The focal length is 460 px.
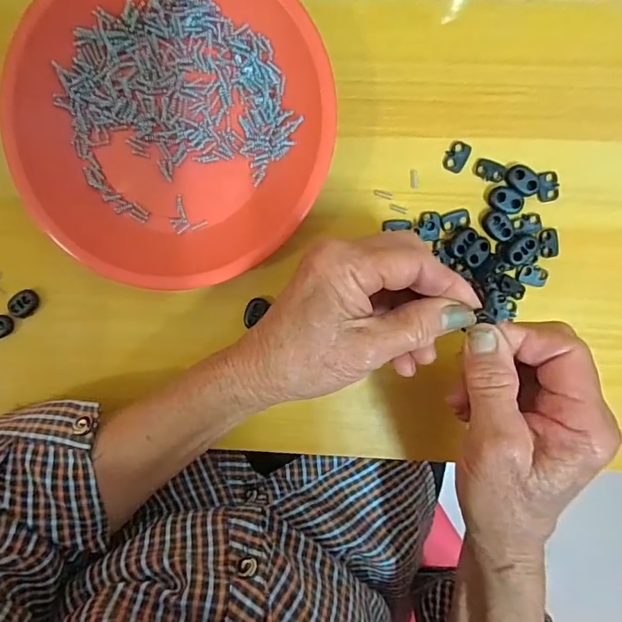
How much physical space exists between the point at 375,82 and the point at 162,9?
0.449 ft

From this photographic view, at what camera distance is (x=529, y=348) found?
24.2cm

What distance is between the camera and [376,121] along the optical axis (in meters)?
0.30

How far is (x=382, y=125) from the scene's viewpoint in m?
0.30

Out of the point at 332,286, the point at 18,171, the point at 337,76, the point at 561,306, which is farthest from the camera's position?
the point at 561,306

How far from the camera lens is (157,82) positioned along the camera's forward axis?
28.0 centimetres

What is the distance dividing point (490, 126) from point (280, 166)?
0.438ft

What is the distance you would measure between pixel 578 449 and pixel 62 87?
0.34 metres

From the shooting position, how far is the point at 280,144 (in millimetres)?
289

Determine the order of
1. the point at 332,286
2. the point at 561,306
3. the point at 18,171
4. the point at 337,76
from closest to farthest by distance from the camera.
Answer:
the point at 332,286 → the point at 18,171 → the point at 337,76 → the point at 561,306

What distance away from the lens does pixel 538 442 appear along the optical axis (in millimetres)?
232

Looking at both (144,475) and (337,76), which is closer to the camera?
(144,475)

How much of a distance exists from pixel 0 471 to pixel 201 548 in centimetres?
12.5

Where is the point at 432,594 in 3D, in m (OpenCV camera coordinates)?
(0.091, 0.218, 0.363)

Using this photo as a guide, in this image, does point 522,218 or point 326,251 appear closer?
point 326,251

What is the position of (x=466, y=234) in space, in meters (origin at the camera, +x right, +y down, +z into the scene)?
(0.097, -0.048, 0.308)

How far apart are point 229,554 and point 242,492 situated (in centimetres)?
5.8

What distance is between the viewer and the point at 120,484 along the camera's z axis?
0.26 m

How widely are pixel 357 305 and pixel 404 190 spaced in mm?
112

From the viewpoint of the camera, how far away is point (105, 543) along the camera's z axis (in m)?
0.27

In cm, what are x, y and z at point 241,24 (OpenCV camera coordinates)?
(-4.3, -17.3, 27.7)

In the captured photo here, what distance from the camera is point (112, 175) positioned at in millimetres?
287

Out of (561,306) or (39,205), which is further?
(561,306)
